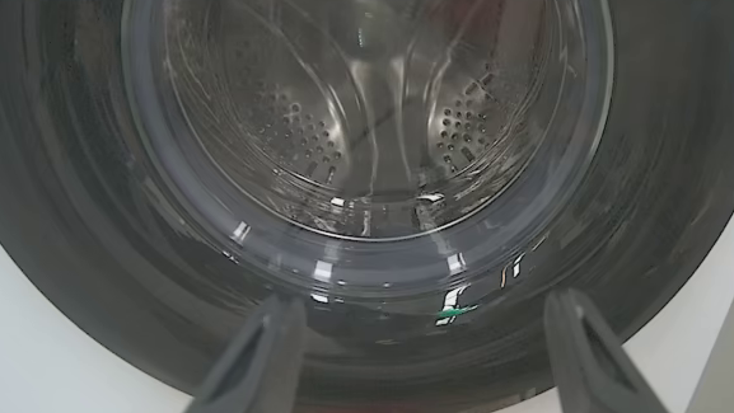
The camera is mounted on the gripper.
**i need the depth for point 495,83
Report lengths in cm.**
41.9 centimetres.

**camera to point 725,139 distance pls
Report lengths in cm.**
36.5 centimetres.

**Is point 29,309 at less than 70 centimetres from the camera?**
Yep.

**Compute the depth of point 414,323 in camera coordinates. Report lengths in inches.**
17.7 inches.

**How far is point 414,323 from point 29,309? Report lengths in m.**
0.271 metres.

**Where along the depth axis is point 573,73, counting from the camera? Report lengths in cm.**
40.2 centimetres.

